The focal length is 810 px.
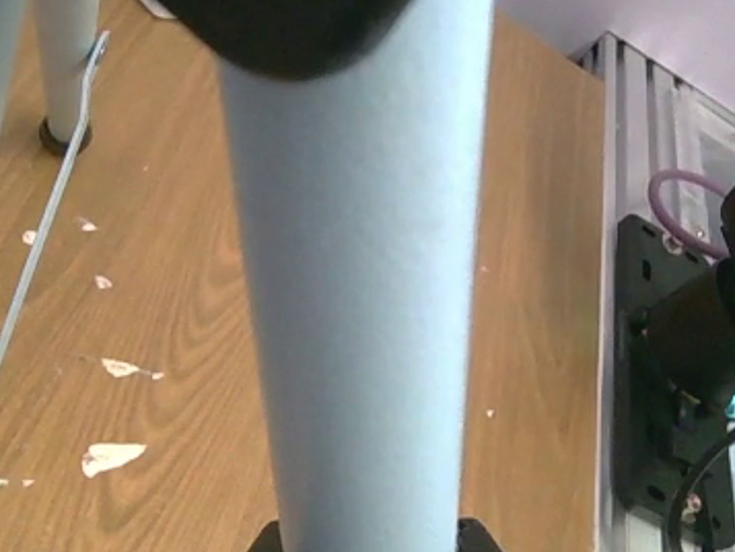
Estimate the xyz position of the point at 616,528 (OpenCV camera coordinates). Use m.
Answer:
(0.115, 0.116, 0.370)

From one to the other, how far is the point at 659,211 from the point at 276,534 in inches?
19.71

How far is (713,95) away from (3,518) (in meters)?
0.62

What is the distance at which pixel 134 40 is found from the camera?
38.9cm

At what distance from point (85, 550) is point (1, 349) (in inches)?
2.98

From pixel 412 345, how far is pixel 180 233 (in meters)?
0.30

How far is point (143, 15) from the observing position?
0.40 m

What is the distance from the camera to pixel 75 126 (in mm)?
325

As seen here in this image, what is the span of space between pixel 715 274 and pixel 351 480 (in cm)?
38.3

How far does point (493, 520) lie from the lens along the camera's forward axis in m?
0.34

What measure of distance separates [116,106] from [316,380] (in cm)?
33.6

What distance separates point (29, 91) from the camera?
0.34 m

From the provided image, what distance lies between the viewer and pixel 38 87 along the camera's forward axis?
34.6cm

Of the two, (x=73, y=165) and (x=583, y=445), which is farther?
(x=583, y=445)

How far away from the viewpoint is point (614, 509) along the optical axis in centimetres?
37.6

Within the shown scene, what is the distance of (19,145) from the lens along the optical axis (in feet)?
1.07

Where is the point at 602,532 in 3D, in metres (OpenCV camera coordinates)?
(0.107, 0.117, 0.365)

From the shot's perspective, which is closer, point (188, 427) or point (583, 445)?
point (188, 427)

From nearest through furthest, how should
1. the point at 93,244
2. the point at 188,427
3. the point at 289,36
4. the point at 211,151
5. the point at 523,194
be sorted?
the point at 289,36
the point at 188,427
the point at 93,244
the point at 211,151
the point at 523,194

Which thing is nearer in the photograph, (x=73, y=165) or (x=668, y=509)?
(x=73, y=165)

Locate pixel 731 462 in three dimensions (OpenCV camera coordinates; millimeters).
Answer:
(197, 101, 433)

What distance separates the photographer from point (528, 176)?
1.601 feet

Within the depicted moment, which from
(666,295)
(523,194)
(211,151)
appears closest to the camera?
(211,151)
